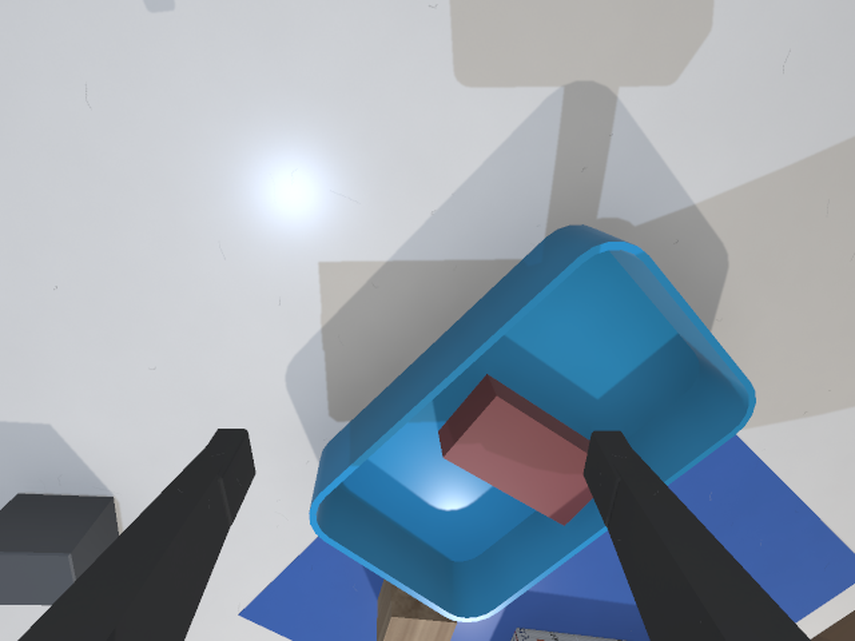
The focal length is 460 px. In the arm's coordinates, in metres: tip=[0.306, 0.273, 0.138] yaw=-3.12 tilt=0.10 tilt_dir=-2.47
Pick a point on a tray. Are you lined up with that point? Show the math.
Tray: pixel (563, 366)
Where the gripper would land: (406, 331)
Error right in the picture ≈ 0.079 m
Error up in the picture ≈ -0.020 m
Picture right, in the arm's axes = (cos(yaw), sin(yaw)) = (cos(-3.12), sin(-3.12)) = (-1.000, -0.022)
Picture up, in the arm's axes = (-sin(yaw), cos(yaw)) = (0.022, -1.000)
Move = error right · picture right + error up · picture up = 0.079 · (-1.000, -0.022) + (-0.020) · (0.022, -1.000) = (-0.079, 0.018) m
Target = tip + move = (0.306, 0.273) + (-0.079, 0.018) = (0.227, 0.291) m
Length of the move = √((-0.079)² + 0.018²) = 0.081 m
Lined up (within 0.02 m)? 0.081 ≥ 0.02, so no
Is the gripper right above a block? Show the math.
Block: pixel (519, 450)
Where the gripper would land: (406, 331)
Error right in the picture ≈ 0.053 m
Error up in the picture ≈ -0.053 m
Picture right, in the arm's axes = (cos(yaw), sin(yaw)) = (cos(-3.12), sin(-3.12)) = (-1.000, -0.022)
Picture up, in the arm's axes = (-sin(yaw), cos(yaw)) = (0.022, -1.000)
Move = error right · picture right + error up · picture up = 0.053 · (-1.000, -0.022) + (-0.053) · (0.022, -1.000) = (-0.054, 0.052) m
Target = tip + move = (0.306, 0.273) + (-0.054, 0.052) = (0.252, 0.325) m
Length of the move = √((-0.054)² + 0.052²) = 0.075 m
Lined up (within 0.02 m)? 0.075 ≥ 0.02, so no
